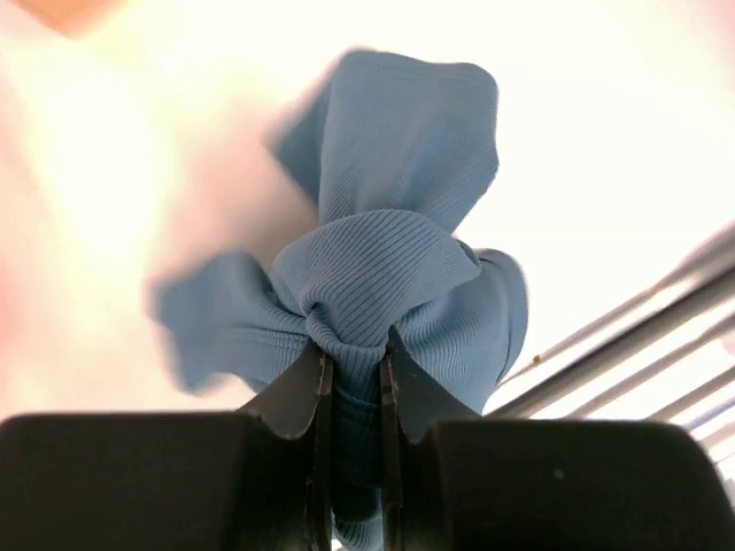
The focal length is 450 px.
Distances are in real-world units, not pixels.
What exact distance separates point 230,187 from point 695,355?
1.058 ft

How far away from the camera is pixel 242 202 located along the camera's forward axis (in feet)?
0.934

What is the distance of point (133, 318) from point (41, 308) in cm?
6.0

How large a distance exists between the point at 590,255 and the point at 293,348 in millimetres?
222

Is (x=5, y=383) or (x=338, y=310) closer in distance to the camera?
(x=338, y=310)

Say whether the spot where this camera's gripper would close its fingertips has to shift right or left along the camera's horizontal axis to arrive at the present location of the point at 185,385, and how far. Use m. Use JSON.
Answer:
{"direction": "left", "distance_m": 0.116}

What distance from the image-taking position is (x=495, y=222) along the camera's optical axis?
286 millimetres

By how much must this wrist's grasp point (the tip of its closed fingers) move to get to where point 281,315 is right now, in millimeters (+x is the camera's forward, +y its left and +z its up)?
(5, 28, 7)

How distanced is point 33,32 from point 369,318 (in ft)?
1.032

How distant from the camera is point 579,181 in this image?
0.937 feet

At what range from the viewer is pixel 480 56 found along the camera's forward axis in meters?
0.282

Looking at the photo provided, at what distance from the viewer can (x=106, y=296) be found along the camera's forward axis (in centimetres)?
28.7

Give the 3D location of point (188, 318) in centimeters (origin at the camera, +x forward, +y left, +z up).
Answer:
(27.6, 11.1, -2.4)

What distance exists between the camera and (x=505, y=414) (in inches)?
11.54

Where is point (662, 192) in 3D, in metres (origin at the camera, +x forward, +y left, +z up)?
(0.287, -0.189, 0.057)

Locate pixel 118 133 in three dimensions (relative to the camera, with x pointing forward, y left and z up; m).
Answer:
(0.282, 0.159, 0.093)

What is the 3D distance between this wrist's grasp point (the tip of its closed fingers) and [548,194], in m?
0.194

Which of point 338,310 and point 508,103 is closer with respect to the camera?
point 338,310

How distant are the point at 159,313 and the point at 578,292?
0.271 m

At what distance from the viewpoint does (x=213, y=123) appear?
28.2cm

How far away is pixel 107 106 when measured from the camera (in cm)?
28.2

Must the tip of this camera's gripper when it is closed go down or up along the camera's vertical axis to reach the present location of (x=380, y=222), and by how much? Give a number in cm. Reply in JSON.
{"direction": "up", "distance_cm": 3.5}

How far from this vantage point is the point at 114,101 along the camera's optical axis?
0.924ft

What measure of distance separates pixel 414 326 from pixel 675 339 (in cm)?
24.5
